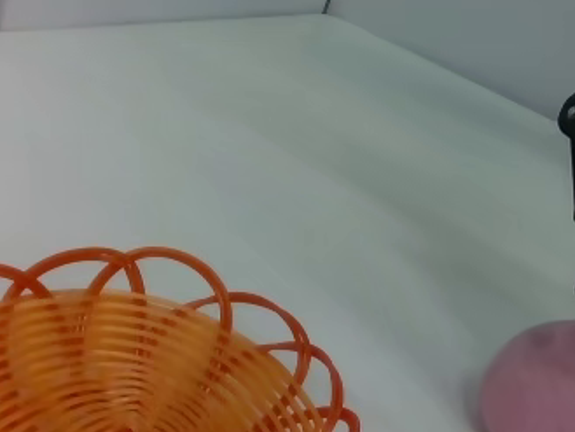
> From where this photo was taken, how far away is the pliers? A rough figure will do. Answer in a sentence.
I can't see the pliers here.
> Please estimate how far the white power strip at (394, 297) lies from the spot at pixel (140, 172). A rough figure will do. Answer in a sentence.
I can't spot any white power strip.
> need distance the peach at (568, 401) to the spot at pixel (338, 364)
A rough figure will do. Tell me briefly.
Approximately 0.09m.
